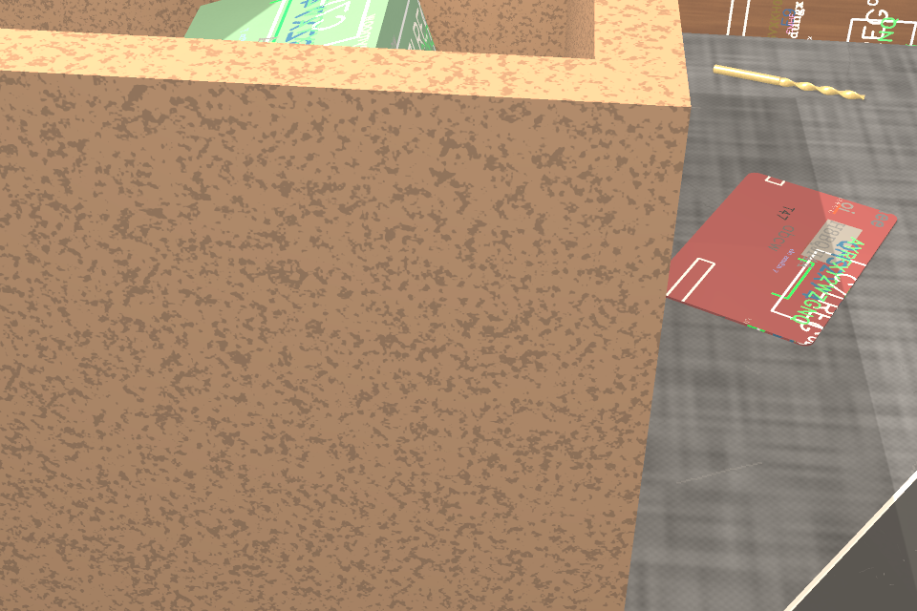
Q1. Say whether the point at (774, 185) sits closer to the lens than the point at (120, 104) does.
A1. No

Q2. Guess how far the point at (794, 173) is from the lens.
A2. 50.1 centimetres

Q3. The point at (573, 105) and the point at (912, 217): how much farther off is the second one?
A3. 29.6 centimetres

Q4. Need to know the nearer one: the point at (824, 306) or the point at (898, 111).
A4. The point at (824, 306)

Q5. How far from the camera would you say the card at (778, 257) is?
A5. 45.6 centimetres

Q6. What distance separates the point at (120, 104) from the card at (778, 257)?
A6. 30.7 centimetres

Q7. I want to know how far the point at (794, 173) is from the point at (774, 185).
A7. 1.4 centimetres

